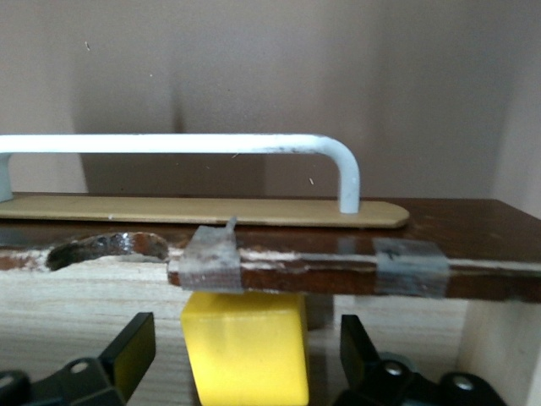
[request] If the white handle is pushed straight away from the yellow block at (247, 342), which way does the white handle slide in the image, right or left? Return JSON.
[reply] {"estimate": "left"}
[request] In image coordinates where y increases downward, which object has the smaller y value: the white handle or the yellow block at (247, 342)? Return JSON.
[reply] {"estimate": "the white handle"}
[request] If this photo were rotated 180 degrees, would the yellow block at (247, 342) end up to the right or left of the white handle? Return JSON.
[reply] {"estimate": "left"}
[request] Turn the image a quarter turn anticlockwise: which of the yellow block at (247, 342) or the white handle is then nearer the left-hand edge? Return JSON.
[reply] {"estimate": "the white handle"}
